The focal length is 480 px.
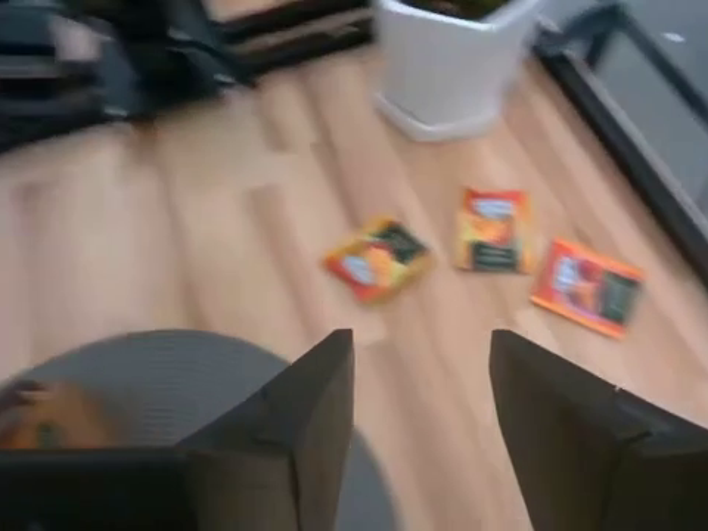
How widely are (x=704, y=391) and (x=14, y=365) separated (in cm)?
53.2

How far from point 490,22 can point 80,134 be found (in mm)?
398

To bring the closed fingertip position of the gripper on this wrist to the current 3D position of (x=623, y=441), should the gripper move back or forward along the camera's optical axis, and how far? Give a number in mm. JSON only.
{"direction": "back", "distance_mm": 50}

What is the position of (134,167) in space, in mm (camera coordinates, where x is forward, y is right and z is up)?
(463, -206, 93)

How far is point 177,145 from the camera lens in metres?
0.471

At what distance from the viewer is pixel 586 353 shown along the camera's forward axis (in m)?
0.359

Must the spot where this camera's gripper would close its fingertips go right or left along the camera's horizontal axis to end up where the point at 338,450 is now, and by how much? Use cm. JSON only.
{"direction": "left", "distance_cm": 2.0}

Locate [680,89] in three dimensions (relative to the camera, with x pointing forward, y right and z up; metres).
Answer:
(1.494, 1.070, 0.577)

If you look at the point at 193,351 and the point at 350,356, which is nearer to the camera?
the point at 350,356

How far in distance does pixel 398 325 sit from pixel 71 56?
43.6cm

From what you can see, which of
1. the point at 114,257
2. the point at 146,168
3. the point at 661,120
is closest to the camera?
the point at 114,257

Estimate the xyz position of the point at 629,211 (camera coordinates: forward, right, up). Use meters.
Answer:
(0.407, 0.243, 0.047)

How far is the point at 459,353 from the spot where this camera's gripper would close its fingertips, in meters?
0.271

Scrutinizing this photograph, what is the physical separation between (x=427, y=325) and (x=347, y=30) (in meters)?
0.326

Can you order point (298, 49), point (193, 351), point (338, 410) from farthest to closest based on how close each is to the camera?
point (298, 49)
point (193, 351)
point (338, 410)

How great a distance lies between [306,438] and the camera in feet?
0.201

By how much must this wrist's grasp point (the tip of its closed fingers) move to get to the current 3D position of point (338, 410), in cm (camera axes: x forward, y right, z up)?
(-2.7, -2.0, -0.6)

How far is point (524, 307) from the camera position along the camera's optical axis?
0.378 m

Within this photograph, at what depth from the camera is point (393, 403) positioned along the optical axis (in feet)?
1.164

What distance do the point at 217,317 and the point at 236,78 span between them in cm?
24.7

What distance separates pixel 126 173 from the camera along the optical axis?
460mm

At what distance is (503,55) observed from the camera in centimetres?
36.3

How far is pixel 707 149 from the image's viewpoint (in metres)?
1.387

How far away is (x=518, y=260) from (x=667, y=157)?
4.328 feet

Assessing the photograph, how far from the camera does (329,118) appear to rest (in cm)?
47.2

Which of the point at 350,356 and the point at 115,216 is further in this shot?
the point at 115,216
